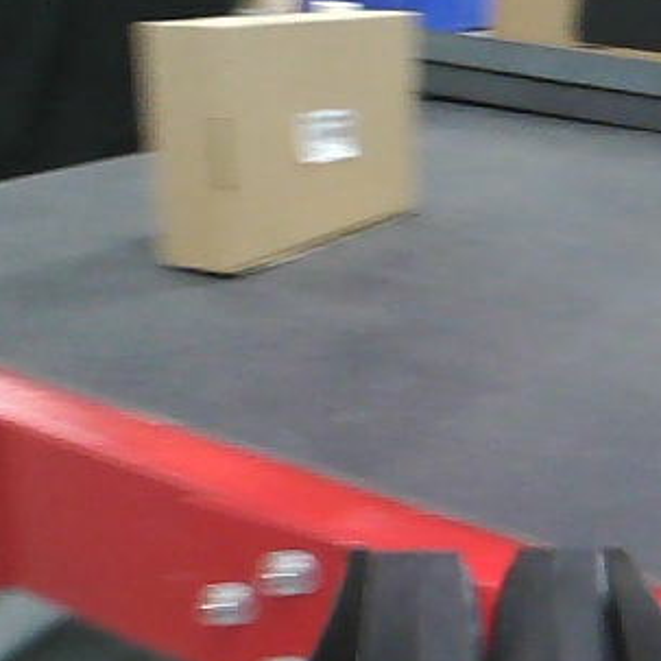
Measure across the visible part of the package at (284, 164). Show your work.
Actual size ≈ 15.9 cm
Opposite edges: (276, 17), (289, 256)
Apparent size = √((289 − 276)² + (256 − 17)²) = 239 px
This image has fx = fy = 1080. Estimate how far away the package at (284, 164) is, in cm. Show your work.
Depth = focal length × actual size / apparent size = 1080 × 15.9 / 239 = 71.8 cm
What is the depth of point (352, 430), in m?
0.50
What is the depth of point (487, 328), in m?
0.65
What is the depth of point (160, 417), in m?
0.50
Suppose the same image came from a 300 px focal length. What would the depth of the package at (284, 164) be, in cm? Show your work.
Depth = focal length × actual size / apparent size = 300 × 15.9 / 239 = 20.0 cm
